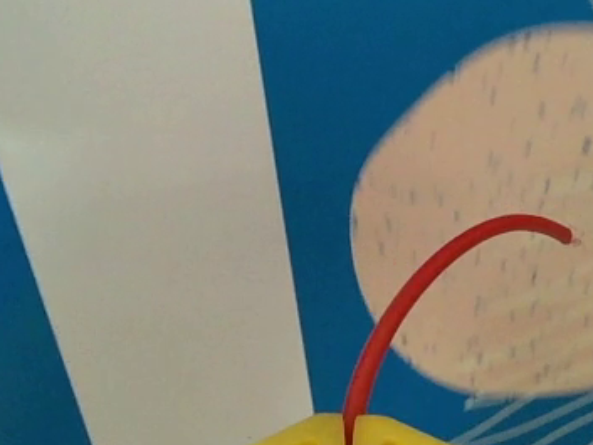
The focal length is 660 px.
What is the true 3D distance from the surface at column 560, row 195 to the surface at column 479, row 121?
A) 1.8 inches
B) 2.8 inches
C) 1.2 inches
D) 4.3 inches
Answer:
A)
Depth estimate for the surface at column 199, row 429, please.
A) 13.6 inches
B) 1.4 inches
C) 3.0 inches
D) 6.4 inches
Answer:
A)
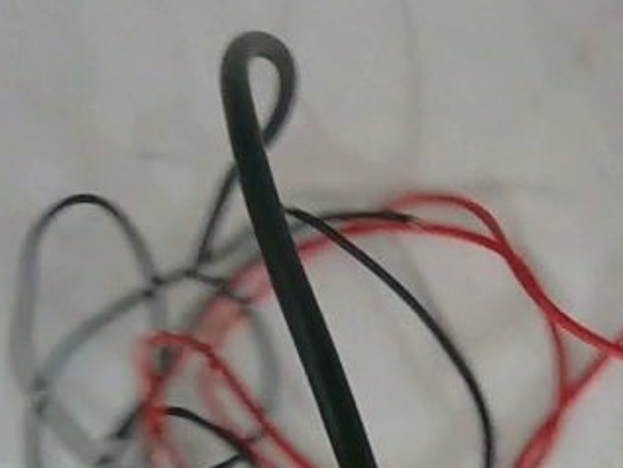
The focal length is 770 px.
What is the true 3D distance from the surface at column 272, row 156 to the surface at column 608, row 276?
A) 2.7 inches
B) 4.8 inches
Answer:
B)
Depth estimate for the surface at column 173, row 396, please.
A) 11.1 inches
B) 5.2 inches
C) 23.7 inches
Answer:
A)
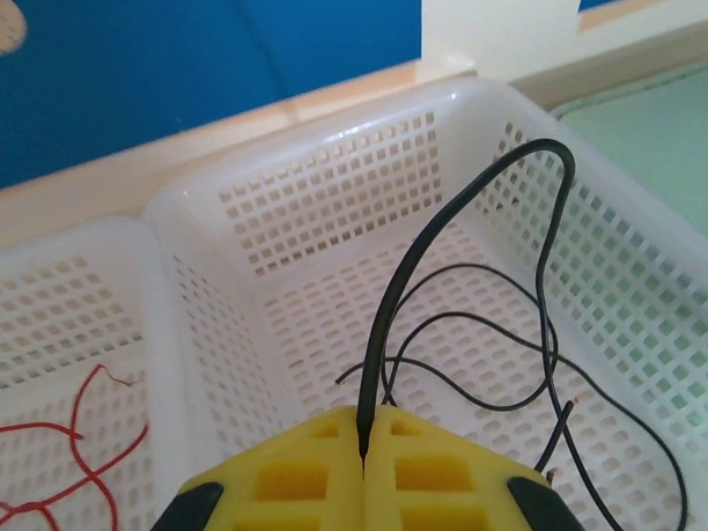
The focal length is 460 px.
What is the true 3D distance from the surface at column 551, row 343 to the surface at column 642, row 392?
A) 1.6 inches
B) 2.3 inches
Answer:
B)
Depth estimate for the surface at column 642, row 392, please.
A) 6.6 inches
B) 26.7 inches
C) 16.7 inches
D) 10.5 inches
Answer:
D)
